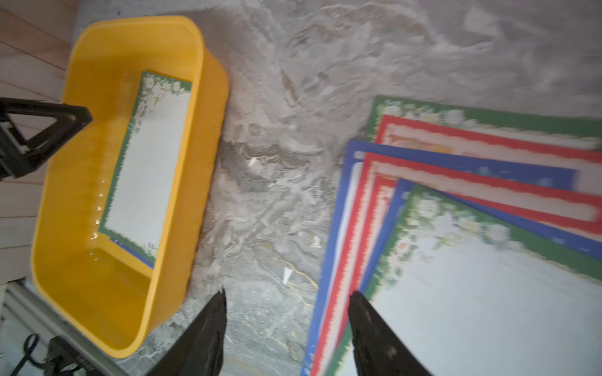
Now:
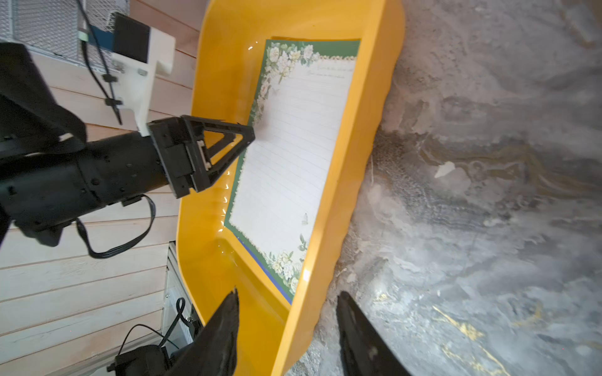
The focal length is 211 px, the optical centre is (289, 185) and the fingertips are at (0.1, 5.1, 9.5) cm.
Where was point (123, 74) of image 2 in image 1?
out of view
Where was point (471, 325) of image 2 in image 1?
[267, 241]
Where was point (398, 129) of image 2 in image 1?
[231, 140]
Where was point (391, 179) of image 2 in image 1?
[230, 169]
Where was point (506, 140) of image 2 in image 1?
[272, 145]
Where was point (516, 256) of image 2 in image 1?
[279, 199]
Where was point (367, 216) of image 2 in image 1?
[218, 195]
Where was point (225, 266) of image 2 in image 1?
[100, 271]
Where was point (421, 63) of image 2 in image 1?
[240, 104]
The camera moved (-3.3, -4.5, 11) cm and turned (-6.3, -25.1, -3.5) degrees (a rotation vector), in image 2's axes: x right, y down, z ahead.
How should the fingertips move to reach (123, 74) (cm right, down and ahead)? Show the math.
Same point in image 1: out of view, so can't triangulate
Estimated depth ≈ 21.6 cm
Right of the camera ≈ -17.0 cm
Down from the camera ≈ -10.6 cm
Offset = (right, down, depth) - fingertips = (-17.0, -10.6, 21.6) - (0.1, 5.1, 9.5) = (-17.1, -15.7, 12.1) cm
Would closing now pinch that exact spot? no
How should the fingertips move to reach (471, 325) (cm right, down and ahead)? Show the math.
Same point in image 1: (267, 241)
Lens distortion: small
Corrected for the turn = (267, 241) rotated by (6.3, 25.1, 3.5) degrees = (359, 220)
Disparity in x = 359 - 471 = -112 px
Pixels from centre = 359 - 289 = 70 px
Depth = (focal length × move right - pixels from centre × move ahead) / disparity = (211 × (-3.3) - 70 × 11) / (-112) = (-696.3 - 770) / (-112) = -1466.3 / (-112) = 13.1 cm
Right of the camera ≈ 11.4 cm
Down from the camera ≈ 8.2 cm
Offset = (right, down, depth) - fingertips = (11.4, 8.2, 13.1) - (0.1, 5.1, 9.5) = (11.3, 3.1, 3.6) cm
Would closing now pinch that exact spot? no
